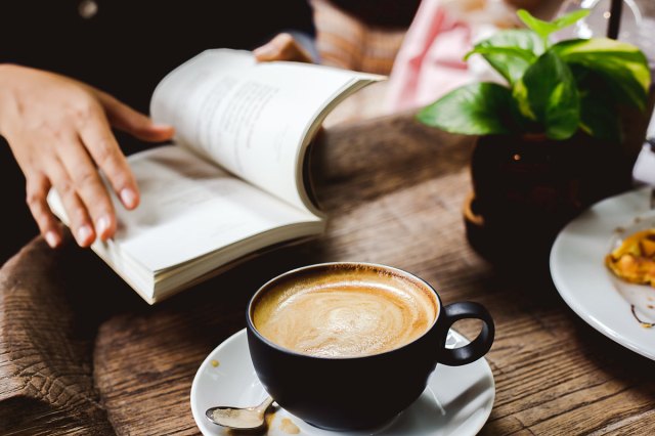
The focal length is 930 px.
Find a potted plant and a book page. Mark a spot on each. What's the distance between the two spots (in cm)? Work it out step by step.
Potted plant: at (542, 131), depth ≈ 63.5 cm
Book page: at (190, 209), depth ≈ 64.4 cm
Offset across the image ≈ 24.7 cm
Depth offset = 64.4 − 63.5 = 0.9 cm
Straight-line distance = √(offset across the image² + depth offset²) = √(24.7² + 0.9²) = 24.7 cm
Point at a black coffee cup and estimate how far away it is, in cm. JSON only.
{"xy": [359, 374], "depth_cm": 46.5}
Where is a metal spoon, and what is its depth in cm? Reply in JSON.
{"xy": [239, 416], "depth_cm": 49.7}
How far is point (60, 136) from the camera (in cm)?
66.9
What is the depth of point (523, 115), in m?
0.633
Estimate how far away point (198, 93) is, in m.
0.737
